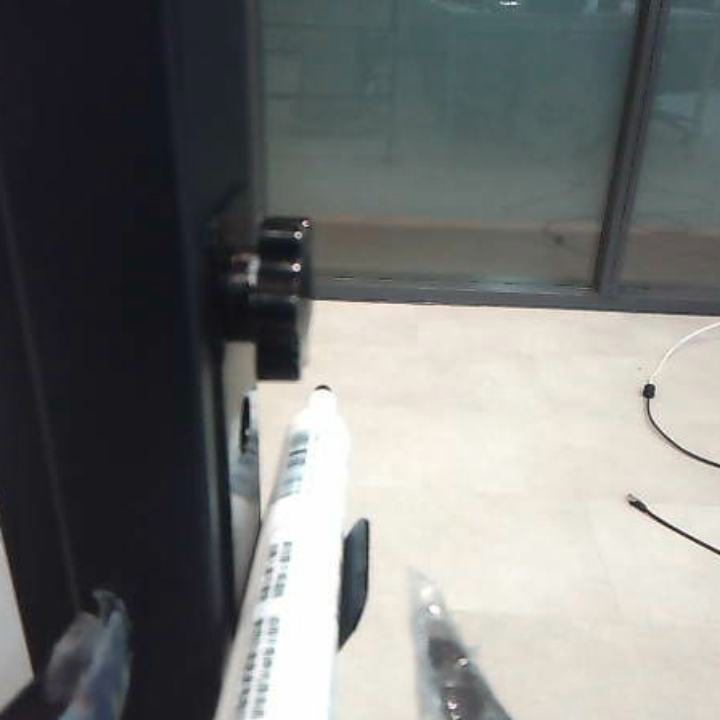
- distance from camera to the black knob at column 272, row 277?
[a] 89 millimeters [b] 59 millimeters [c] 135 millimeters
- a
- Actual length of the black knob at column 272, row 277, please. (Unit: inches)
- 0.8 inches
